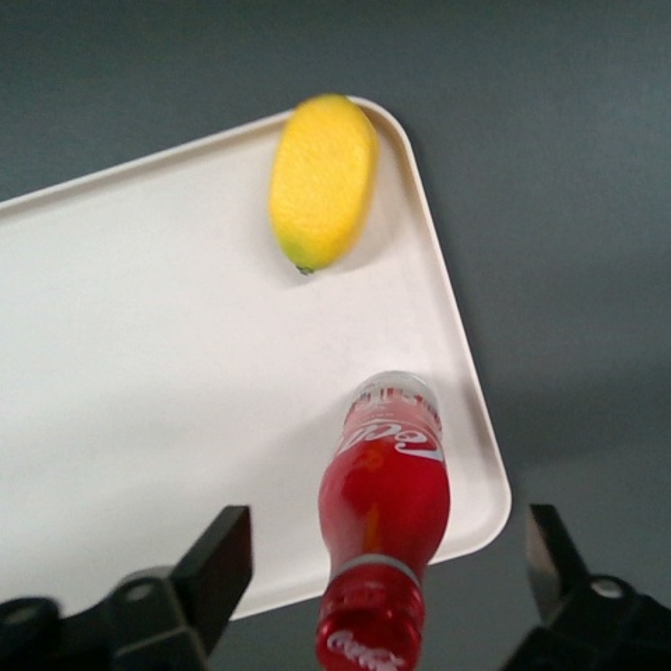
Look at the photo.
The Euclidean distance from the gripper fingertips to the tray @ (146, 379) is 0.212 m.
